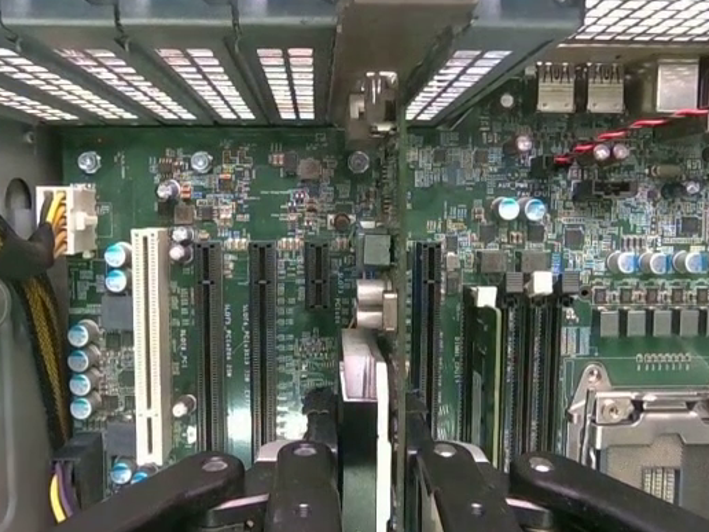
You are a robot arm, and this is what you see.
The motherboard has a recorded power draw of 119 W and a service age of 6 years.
Report the depth value at the green motherboard at (x=294, y=184). Round it.

0.20 meters

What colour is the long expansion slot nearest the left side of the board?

The long slot nearest the left is cream or off-white.

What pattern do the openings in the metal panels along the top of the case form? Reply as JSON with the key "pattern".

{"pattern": "grid"}

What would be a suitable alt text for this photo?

A black robotic gripper reaches into an open computer case above a circuit board.

How far away does the spot at pixel (x=605, y=121) sit from the point where this was shot? Round it.

0.20 meters

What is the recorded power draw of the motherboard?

The motherboard's recorded power draw is 119 W.

